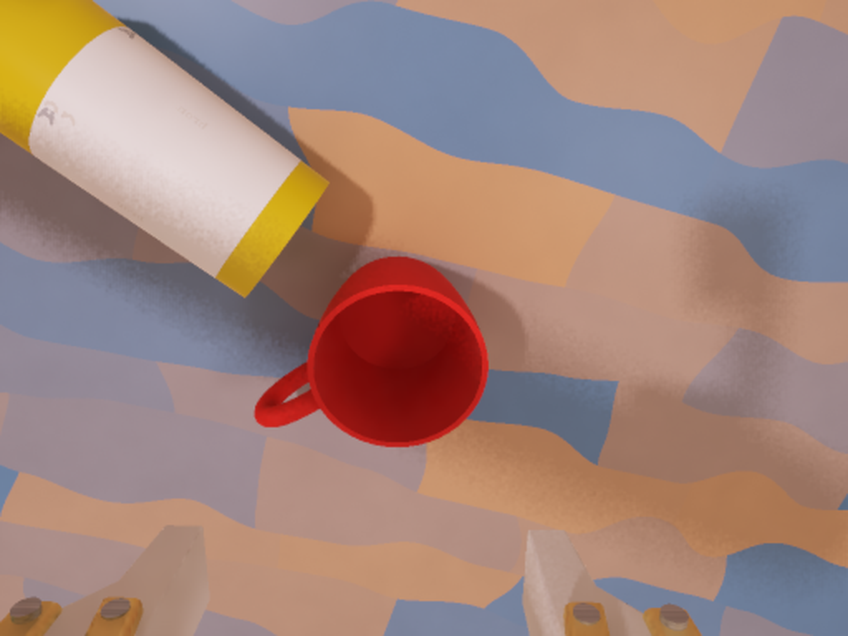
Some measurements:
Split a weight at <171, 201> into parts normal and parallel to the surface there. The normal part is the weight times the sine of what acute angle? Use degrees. 81
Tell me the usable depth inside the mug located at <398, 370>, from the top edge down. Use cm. 6.2
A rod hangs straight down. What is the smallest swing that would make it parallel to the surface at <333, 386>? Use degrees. 4
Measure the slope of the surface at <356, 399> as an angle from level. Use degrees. 85
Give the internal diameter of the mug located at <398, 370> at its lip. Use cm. 7.3
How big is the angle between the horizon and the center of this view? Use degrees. 68
